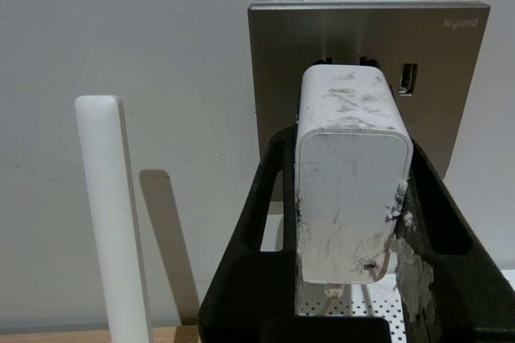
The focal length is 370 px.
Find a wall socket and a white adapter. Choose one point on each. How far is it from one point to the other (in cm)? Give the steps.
Wall socket: at (417, 39), depth ≈ 14.2 cm
White adapter: at (353, 152), depth ≈ 10.0 cm
Difference in the image plane ≈ 5.3 cm
Depth difference = 14.2 - 10.0 = 4.2 cm
Distance = √(difference in the image plane² + depth difference²) = √(5.3² + 4.2²) = 6.8 cm
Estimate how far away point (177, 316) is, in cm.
23.7
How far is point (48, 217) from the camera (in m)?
0.189
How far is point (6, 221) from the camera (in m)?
0.188
